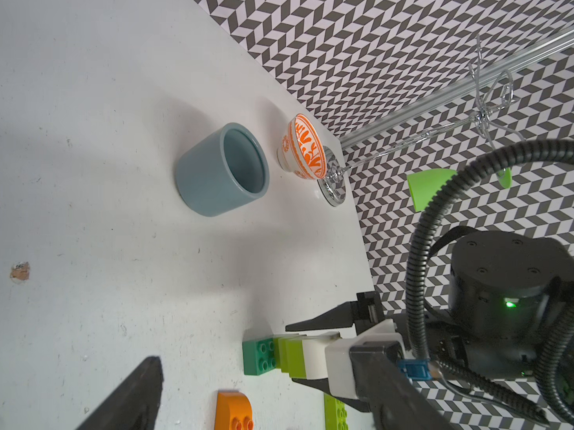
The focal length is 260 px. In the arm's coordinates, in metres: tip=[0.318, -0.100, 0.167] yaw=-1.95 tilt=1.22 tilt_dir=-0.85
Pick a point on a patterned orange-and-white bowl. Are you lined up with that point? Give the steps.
Patterned orange-and-white bowl: at (300, 156)
Going straight down, the gripper lands at: (79, 368)
Error right in the picture ≈ 0.230 m
Error up in the picture ≈ 0.290 m
Picture right, in the arm's axes = (cos(yaw), sin(yaw)) = (cos(-1.95), sin(-1.95)) = (-0.370, -0.929)
Picture up, in the arm's axes = (-sin(yaw), cos(yaw)) = (0.929, -0.370)
Move = error right × picture right + error up × picture up = 0.230 × (-0.370, -0.929) + 0.290 × (0.929, -0.370) = (0.184, -0.321) m
Target = tip + move = (0.318, -0.100) + (0.184, -0.321) = (0.502, -0.421) m
Distance to move = √(0.184² + (-0.321)²) = 0.370 m
Lined up (within 0.02 m)? 0.370 ≥ 0.02, so no
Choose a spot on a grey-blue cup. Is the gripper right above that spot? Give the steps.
Grey-blue cup: at (222, 169)
Going straight down, the gripper lands at: (79, 368)
Error right in the picture ≈ 0.050 m
Error up in the picture ≈ 0.150 m
Picture right, in the arm's axes = (cos(yaw), sin(yaw)) = (cos(-1.95), sin(-1.95)) = (-0.370, -0.929)
Picture up, in the arm's axes = (-sin(yaw), cos(yaw)) = (0.929, -0.370)
Move = error right × picture right + error up × picture up = 0.050 × (-0.370, -0.929) + 0.150 × (0.929, -0.370) = (0.121, -0.102) m
Target = tip + move = (0.318, -0.100) + (0.121, -0.102) = (0.439, -0.202) m
Distance to move = √(0.121² + (-0.102)²) = 0.158 m
Lined up (within 0.02 m)? 0.158 ≥ 0.02, so no
